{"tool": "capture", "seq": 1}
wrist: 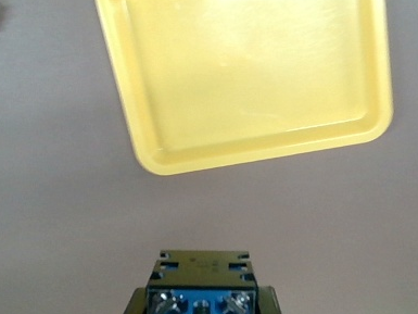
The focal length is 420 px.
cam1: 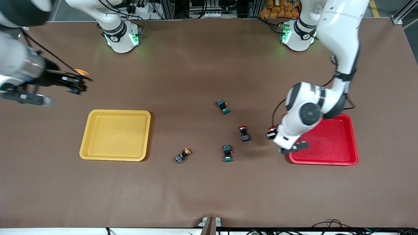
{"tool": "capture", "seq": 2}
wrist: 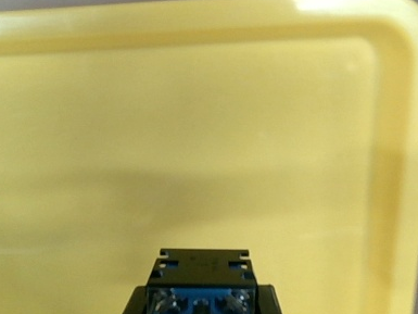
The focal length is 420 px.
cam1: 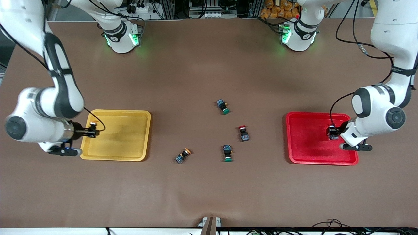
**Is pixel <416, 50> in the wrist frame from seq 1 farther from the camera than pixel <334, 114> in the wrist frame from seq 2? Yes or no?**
Yes.

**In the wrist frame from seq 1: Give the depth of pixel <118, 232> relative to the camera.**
About 62.6 centimeters.

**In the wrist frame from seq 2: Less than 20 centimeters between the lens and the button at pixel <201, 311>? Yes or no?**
Yes.

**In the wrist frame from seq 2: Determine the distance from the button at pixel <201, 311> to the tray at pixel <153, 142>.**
About 14.3 centimeters.

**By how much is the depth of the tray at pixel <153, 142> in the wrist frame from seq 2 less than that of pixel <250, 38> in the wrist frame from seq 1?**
27.1 centimeters.

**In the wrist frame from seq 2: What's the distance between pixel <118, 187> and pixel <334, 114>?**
About 13.9 centimeters.

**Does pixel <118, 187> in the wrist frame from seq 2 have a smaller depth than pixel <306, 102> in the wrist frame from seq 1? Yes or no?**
Yes.

